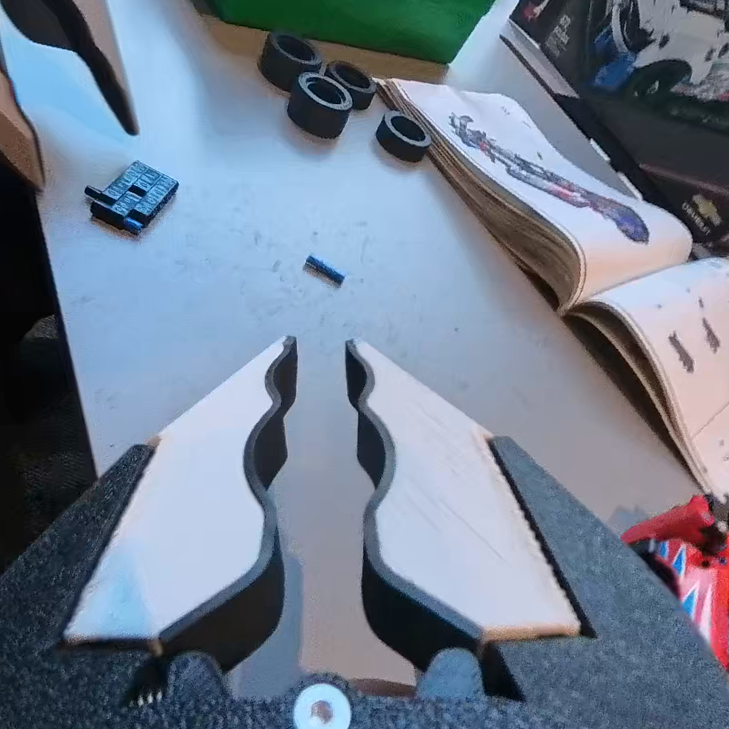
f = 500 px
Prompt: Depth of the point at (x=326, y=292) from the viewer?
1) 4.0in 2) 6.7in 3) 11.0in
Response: 3

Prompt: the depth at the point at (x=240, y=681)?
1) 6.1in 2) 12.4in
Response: 1

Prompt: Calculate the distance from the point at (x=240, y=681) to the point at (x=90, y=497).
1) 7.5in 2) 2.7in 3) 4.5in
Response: 3

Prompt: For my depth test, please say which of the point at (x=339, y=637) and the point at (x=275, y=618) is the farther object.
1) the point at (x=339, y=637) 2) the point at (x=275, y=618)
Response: 1

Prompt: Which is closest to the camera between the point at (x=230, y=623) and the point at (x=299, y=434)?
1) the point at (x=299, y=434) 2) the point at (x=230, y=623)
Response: 2

